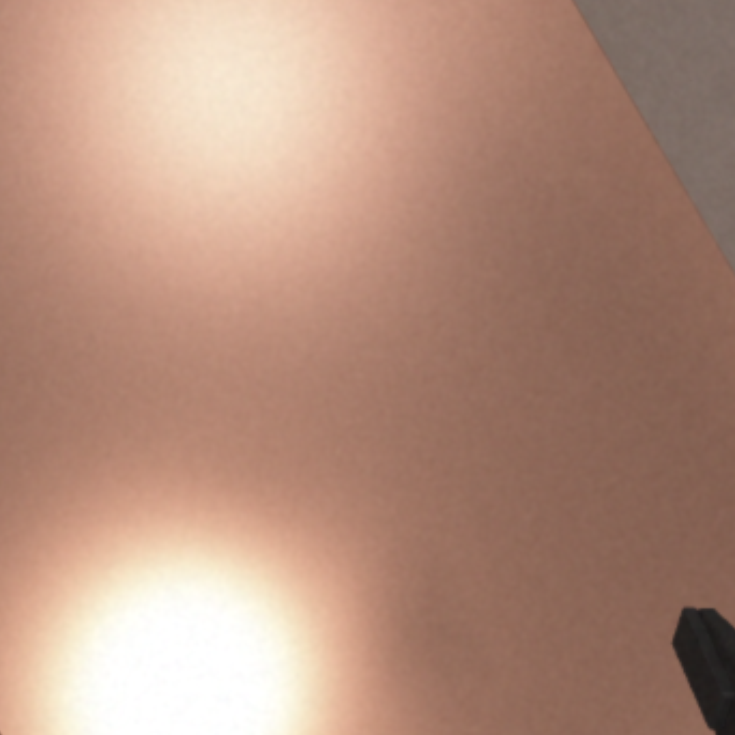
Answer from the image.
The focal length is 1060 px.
Input: Work out how far point (x=102, y=99) is from the camera's viewpoint.
Options: 75 mm | 572 mm | 291 mm | 148 mm
Output: 291 mm
Input: At what distance from the camera does point (x=519, y=54) appear?
Options: 486 mm | 306 mm
Output: 306 mm
Input: How far apart, point to point, are point (x=177, y=708) and point (x=402, y=185)?
Options: 153 mm | 322 mm
Output: 153 mm
Input: What's the 3D distance point (x=647, y=699) to point (x=519, y=54)?
Options: 97 mm | 180 mm
Output: 180 mm
Input: Give me the depth of point (x=177, y=708).
Options: 516 mm | 982 mm | 142 mm | 271 mm
Output: 271 mm
Input: Can you tell how far point (x=536, y=78) is from the camera?
Options: 100 mm | 306 mm | 175 mm
Output: 306 mm
